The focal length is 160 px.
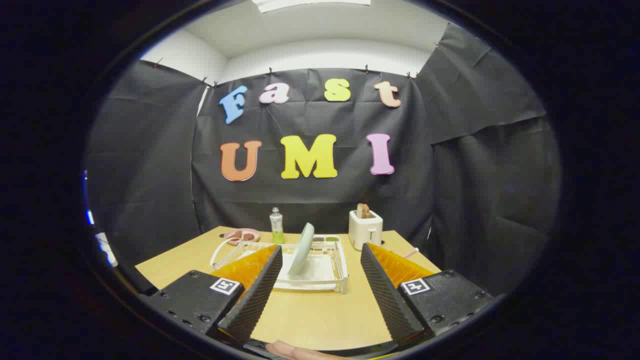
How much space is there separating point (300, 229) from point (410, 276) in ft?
3.24

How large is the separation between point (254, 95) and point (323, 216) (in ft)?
3.83

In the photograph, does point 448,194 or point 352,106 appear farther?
point 352,106

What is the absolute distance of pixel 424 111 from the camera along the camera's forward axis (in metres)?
0.95

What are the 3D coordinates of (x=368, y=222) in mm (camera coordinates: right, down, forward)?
(183, 187, 642)

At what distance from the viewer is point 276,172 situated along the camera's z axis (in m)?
1.00

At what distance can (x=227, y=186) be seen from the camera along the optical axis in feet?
3.25

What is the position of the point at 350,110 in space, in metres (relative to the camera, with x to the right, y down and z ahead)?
(0.183, -0.593, 1.011)

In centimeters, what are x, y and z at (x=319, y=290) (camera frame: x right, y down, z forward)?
(-1.6, 35.6, 37.0)

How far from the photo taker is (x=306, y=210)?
1.00 m

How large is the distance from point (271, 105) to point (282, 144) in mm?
382

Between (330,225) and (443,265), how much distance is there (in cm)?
86.9

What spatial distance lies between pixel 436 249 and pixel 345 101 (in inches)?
54.09

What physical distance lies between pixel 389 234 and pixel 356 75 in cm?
135.2

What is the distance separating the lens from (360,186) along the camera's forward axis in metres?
1.00

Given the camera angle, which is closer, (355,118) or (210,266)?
(210,266)

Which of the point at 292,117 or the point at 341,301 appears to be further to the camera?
the point at 292,117

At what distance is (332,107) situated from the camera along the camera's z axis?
1.01 metres

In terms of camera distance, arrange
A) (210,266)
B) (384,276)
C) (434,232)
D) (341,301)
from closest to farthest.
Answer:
(384,276) → (341,301) → (210,266) → (434,232)

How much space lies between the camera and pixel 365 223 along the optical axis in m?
0.64

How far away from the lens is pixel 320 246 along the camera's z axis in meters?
0.64

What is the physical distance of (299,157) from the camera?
100.6cm

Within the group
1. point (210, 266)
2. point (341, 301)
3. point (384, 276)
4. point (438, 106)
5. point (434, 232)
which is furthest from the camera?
point (434, 232)
